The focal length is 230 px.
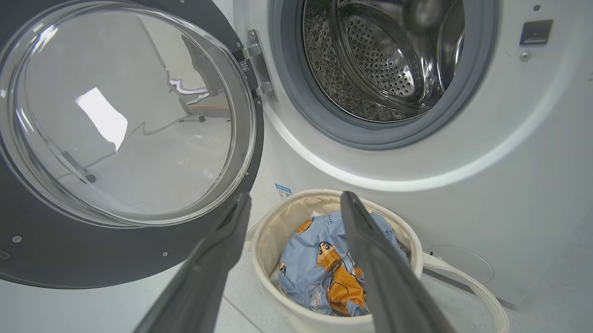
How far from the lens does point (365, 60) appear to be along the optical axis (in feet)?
2.131

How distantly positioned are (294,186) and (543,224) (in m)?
0.480

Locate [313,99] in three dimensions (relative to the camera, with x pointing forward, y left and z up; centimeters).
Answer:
(46.9, -3.9, 13.7)

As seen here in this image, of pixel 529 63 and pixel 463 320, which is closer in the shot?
pixel 529 63

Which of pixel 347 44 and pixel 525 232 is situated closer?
pixel 525 232

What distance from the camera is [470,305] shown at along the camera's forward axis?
0.426 m

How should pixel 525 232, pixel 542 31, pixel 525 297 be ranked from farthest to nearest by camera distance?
pixel 525 297 → pixel 525 232 → pixel 542 31

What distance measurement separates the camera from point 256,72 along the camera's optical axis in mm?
450

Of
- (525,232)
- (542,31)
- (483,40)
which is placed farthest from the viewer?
(525,232)

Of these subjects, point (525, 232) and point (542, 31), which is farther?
point (525, 232)

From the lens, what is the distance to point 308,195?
20.94 inches

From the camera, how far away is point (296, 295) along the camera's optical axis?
35.3 cm

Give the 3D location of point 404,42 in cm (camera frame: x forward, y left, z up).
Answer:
(59.4, -29.0, 32.8)

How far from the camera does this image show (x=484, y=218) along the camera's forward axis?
1.071 feet

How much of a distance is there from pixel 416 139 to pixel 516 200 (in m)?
0.146

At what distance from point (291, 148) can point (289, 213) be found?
0.151 m

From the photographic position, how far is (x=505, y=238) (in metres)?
0.322

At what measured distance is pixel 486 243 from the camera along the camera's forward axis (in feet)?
1.144

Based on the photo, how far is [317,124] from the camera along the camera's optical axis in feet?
1.505

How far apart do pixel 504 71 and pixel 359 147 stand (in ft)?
0.761

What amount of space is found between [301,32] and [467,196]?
1.282ft

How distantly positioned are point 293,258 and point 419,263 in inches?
8.11

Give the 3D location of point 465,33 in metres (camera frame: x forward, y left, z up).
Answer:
(0.235, -0.183, 0.143)
